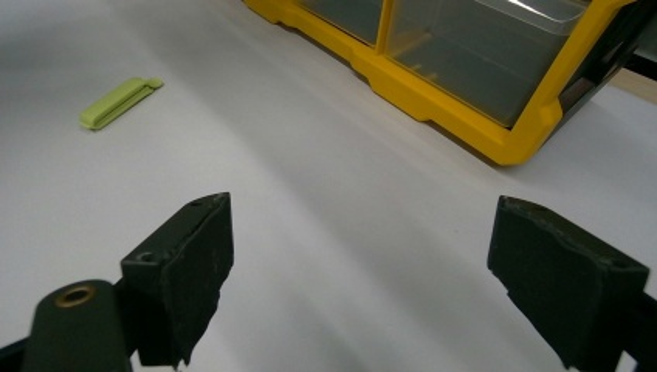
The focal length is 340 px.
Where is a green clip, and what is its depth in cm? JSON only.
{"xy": [120, 104], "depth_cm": 24.3}
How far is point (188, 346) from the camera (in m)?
0.068
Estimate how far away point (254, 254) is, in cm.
18.3
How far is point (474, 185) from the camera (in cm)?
21.9
